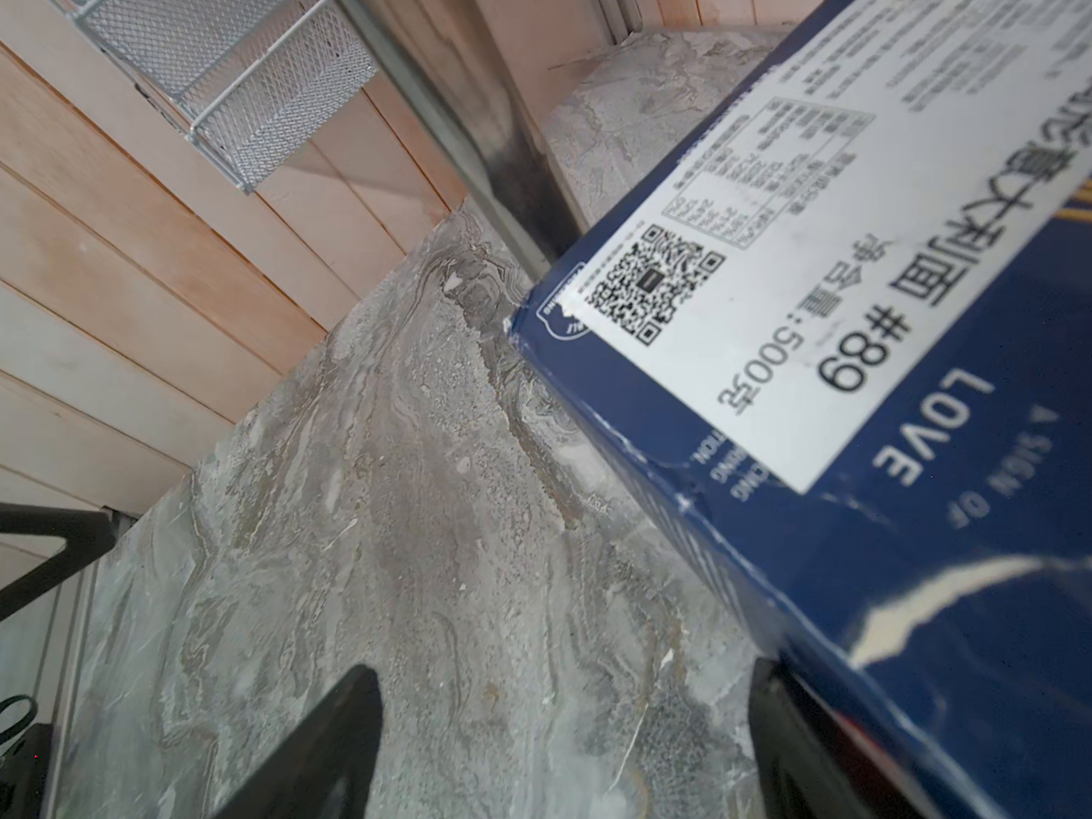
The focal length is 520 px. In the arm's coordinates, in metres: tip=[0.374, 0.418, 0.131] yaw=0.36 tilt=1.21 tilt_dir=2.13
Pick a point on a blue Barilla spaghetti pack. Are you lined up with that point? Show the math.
Blue Barilla spaghetti pack: pixel (934, 343)
Spot straight below the gripper: (728, 770)
Error right in the image ≈ 0.070 m
Error up in the image ≈ 0.031 m
Image right, in the arm's axes = (cos(yaw), sin(yaw)) = (cos(0.36), sin(0.36)) = (0.936, 0.352)
Image up, in the arm's axes = (-sin(yaw), cos(yaw)) = (-0.352, 0.936)
Move = error right × image right + error up × image up = 0.070 × (0.936, 0.352) + 0.031 × (-0.352, 0.936) = (0.055, 0.054) m
Target = tip + move = (0.374, 0.418) + (0.055, 0.054) = (0.429, 0.472) m
Length of the move = √(0.055² + 0.054²) = 0.077 m
Lined up (within 0.02 m)? 0.077 ≥ 0.02, so no
